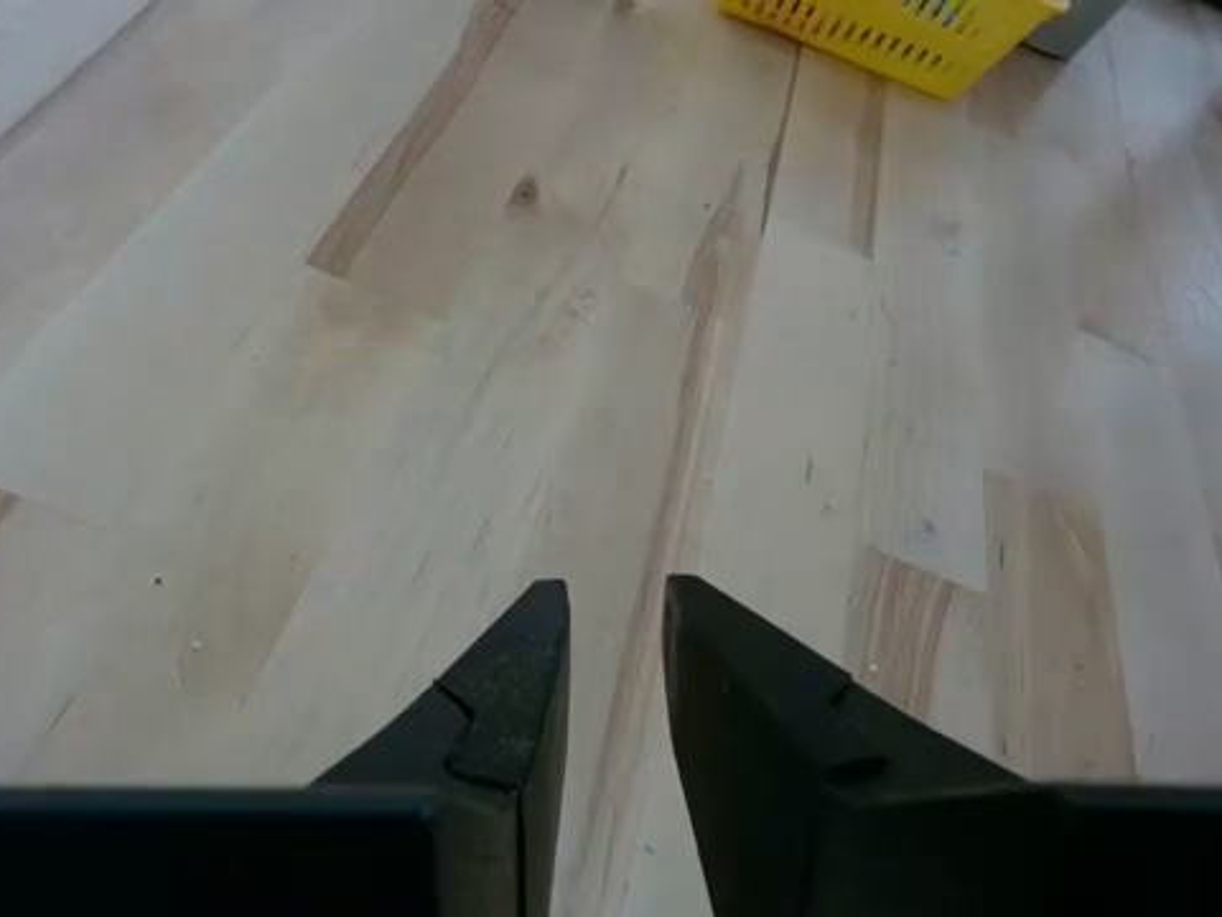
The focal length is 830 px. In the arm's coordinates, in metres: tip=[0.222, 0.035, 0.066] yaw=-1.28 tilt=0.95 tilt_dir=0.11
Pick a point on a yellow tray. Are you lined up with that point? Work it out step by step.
Yellow tray: pixel (927, 42)
Spot straight below the gripper: (496, 758)
Gap right in the picture ≈ 0.185 m
Gap up in the picture ≈ 0.321 m
Picture right, in the arm's axes = (cos(yaw), sin(yaw)) = (cos(-1.28), sin(-1.28)) = (0.287, -0.958)
Picture up, in the arm's axes = (-sin(yaw), cos(yaw)) = (0.958, 0.287)
Move = gap right × picture right + gap up × picture up = 0.185 × (0.287, -0.958) + 0.321 × (0.958, 0.287) = (0.361, -0.085) m
Goal = tip + move = (0.222, 0.035) + (0.361, -0.085) = (0.583, -0.050) m
Distance to move = √(0.361² + (-0.085)²) = 0.371 m
Lined up (within 0.02 m)? 0.371 ≥ 0.02, so no
